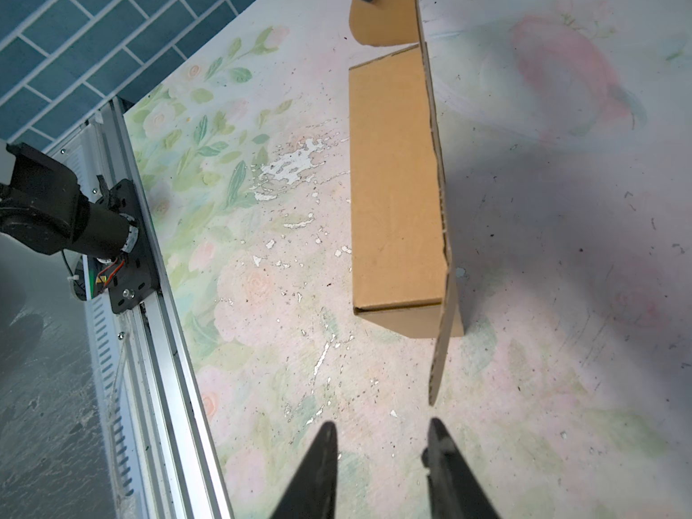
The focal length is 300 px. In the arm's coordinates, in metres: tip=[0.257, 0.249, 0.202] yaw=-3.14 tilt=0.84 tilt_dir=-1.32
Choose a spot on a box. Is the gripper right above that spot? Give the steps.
Box: pixel (393, 191)
Spot straight below the gripper: (433, 397)
Error right in the image ≈ 0.000 m
Error up in the image ≈ 0.102 m
Image right, in the arm's axes = (cos(yaw), sin(yaw)) = (cos(-3.14), sin(-3.14)) = (-1.000, -0.002)
Image up, in the arm's axes = (-sin(yaw), cos(yaw)) = (0.002, -1.000)
Move = error right × image right + error up × image up = 0.000 × (-1.000, -0.002) + 0.102 × (0.002, -1.000) = (0.000, -0.102) m
Target = tip + move = (0.257, 0.249) + (0.000, -0.102) = (0.257, 0.147) m
Length of the move = √(0.000² + (-0.102)²) = 0.102 m
Lined up (within 0.02 m)? 0.102 ≥ 0.02, so no
